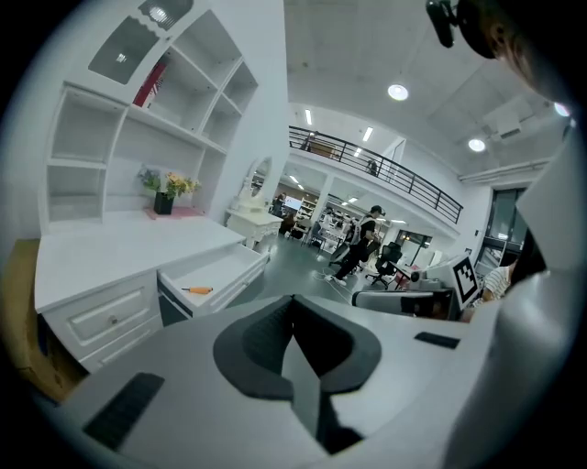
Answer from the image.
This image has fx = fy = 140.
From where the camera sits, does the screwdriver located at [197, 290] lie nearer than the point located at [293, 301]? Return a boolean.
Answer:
false
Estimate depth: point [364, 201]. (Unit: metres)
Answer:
5.313 metres
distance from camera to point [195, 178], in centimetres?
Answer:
96.0 centimetres
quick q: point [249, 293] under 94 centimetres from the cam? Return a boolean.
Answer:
false
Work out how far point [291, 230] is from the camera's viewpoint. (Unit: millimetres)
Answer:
4507 millimetres
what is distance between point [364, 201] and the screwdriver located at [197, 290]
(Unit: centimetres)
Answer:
610.6 centimetres
